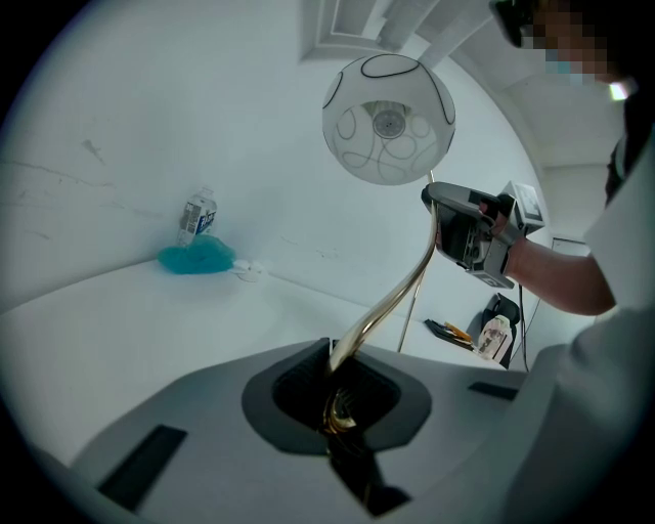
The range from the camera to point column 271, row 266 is 19.3 in.
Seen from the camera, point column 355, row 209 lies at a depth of 19.5 in.
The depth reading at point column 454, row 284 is 24.3 in.
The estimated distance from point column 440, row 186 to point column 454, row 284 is 25.8 in.
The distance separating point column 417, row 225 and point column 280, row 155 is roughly 21.4 in.
